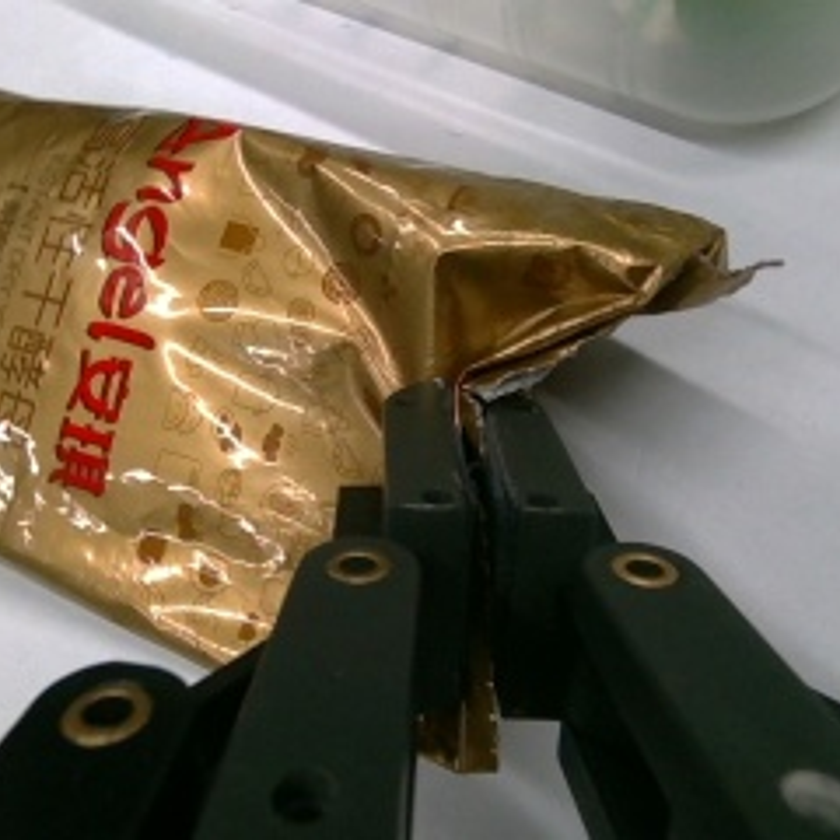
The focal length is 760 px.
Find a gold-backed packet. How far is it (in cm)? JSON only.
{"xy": [85, 316], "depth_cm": 10.4}
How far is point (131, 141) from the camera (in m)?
0.109
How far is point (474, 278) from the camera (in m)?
0.092
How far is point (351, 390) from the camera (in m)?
0.096
